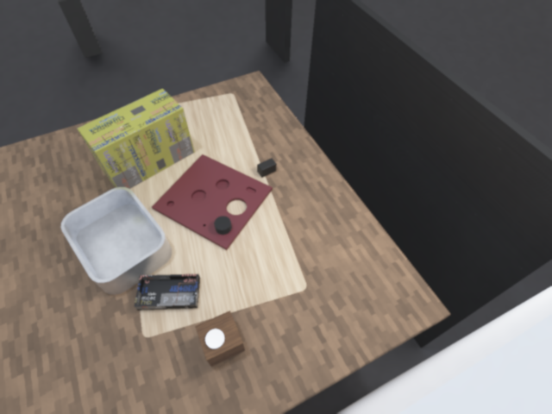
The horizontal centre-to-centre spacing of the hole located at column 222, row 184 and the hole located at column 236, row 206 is 0.074 meters.
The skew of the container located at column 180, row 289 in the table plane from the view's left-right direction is 2°.
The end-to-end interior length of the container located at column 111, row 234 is 0.185 meters.
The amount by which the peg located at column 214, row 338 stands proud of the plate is 0.007 meters.
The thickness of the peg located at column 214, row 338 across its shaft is 0.031 meters.
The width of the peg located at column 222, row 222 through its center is 0.037 meters.
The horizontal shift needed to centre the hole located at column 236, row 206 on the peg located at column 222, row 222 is 0.063 meters.
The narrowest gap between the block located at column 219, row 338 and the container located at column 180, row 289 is 0.050 meters.
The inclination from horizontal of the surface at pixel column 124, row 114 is 0°.
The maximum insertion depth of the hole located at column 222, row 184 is 0.009 meters.
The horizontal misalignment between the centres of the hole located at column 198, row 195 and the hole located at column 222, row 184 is 0.063 meters.
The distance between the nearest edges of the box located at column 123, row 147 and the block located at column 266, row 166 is 0.178 meters.
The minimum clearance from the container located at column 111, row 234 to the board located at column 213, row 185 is 0.018 meters.
